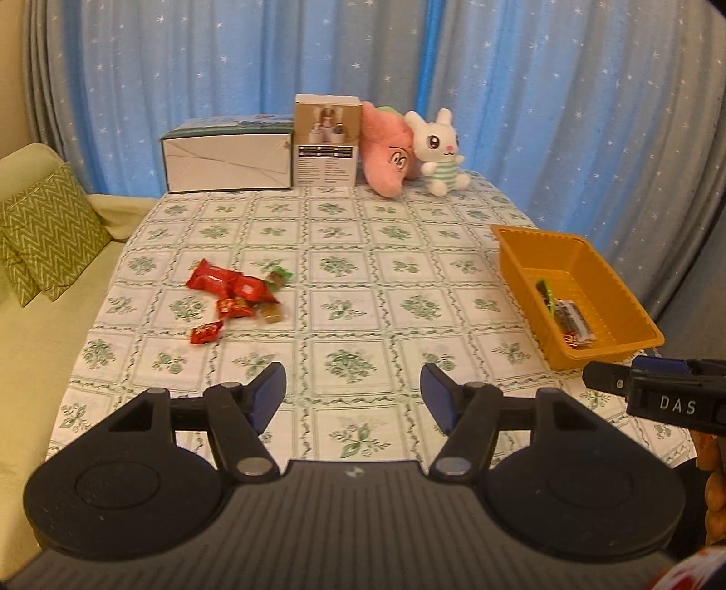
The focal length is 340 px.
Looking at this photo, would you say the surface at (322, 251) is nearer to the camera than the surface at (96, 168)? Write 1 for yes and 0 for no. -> 1
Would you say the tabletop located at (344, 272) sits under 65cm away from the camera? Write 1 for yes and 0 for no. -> 1
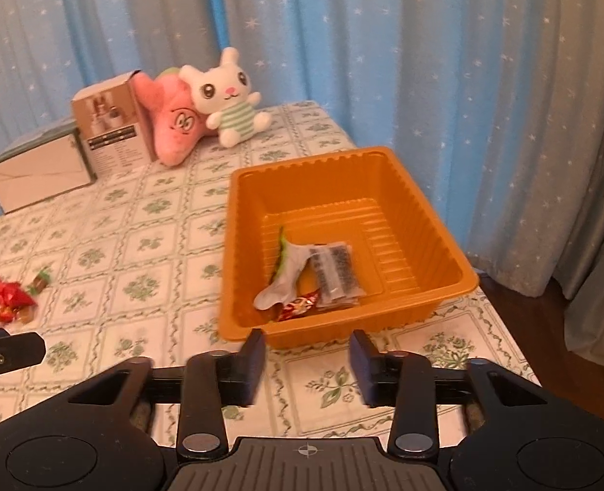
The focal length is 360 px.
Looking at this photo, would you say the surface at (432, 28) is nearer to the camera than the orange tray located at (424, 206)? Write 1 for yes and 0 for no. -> 0
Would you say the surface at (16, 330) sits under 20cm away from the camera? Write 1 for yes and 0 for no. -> 0
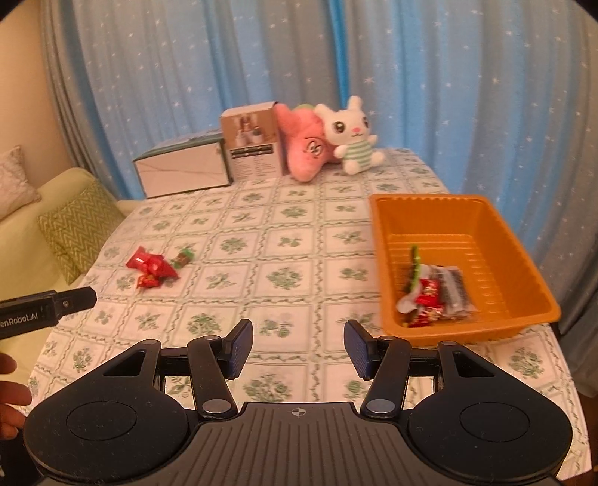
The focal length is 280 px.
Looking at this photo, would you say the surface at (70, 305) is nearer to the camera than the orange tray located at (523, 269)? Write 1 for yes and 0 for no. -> 1
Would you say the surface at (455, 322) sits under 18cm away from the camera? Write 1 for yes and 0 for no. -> 0
